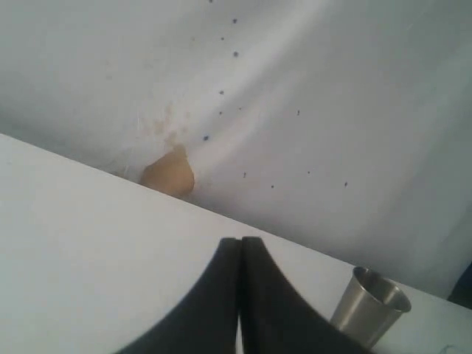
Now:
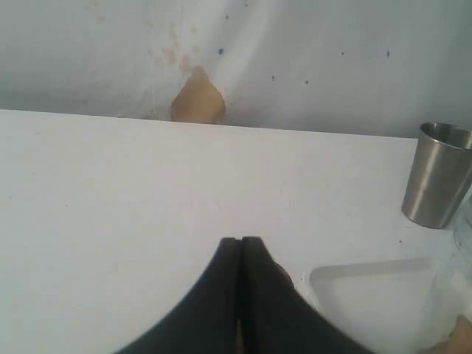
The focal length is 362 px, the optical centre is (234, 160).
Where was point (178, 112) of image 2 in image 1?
[148, 178]
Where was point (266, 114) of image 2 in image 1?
[228, 203]
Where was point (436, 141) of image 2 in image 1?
[362, 289]
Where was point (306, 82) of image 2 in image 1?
[272, 186]
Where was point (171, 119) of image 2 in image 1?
[140, 182]
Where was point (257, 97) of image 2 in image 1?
[224, 186]
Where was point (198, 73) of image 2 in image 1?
[179, 150]
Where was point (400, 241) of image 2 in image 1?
out of view
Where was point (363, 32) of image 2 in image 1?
[329, 161]
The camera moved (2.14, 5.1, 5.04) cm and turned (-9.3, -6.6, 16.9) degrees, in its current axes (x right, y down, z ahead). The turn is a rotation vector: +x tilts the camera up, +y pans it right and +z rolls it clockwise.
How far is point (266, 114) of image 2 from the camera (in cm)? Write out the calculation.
Match in image 1: (228, 203)
Lens distortion: small
With the camera's turn undone = (228, 203) rotated by (9.3, 6.6, -16.9) degrees = (273, 139)
Shift in y = 139 − 114 = 25 px
Pixels from centre = 139 − 160 = -21 px
Depth = (focal length × move down − pixels from centre × move ahead) ÷ shift = (362 × 5.1 − (-21) × 5.04) ÷ 25 = (1846.2 − (-105.84)) ÷ 25 = 1952.04 ÷ 25 = 78.1 cm
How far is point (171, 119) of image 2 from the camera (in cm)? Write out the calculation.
Match in image 1: (140, 182)
Lens distortion: small
With the camera's turn undone = (140, 182) rotated by (9.3, 6.6, -16.9) degrees = (185, 144)
Shift in y = 144 − 119 = 25 px
Pixels from centre = 144 − 160 = -16 px
Depth = (focal length × move down − pixels from centre × move ahead) ÷ shift = (362 × 5.1 − (-16) × 5.04) ÷ 25 = (1846.2 − (-80.64)) ÷ 25 = 1926.84 ÷ 25 = 77.1 cm
